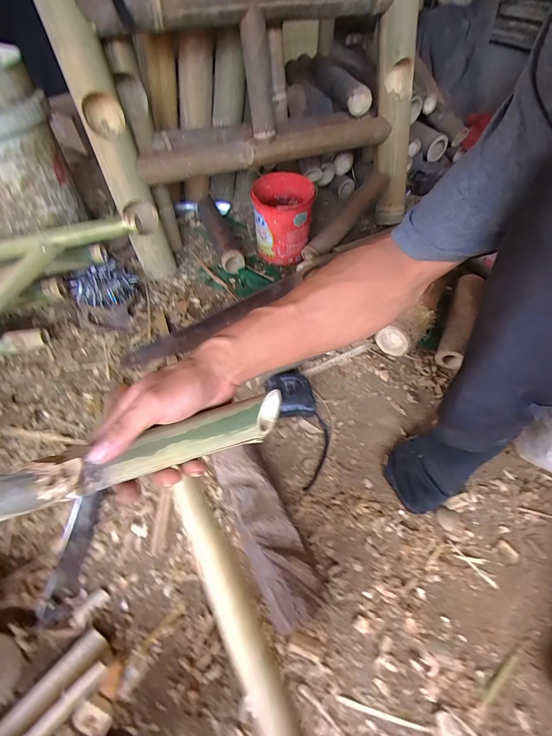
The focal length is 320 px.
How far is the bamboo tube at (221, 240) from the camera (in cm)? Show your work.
Endpoints: (203, 198), (238, 272)
True span: about 21.1 cm
Span in pixels = sqrt((238 - 203)^2 + (272 - 198)^2) = 82 px
Depth = focal length * true span / span in pixels = 320 * 21.1 / 82 = 82.3 cm
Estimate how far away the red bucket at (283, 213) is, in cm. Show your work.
Endpoints: (283, 171), (283, 266)
True span: about 23.1 cm
Span in pixels = 266 - 171 = 95 px
Depth = focal length * true span / span in pixels = 320 * 23.1 / 95 = 77.8 cm
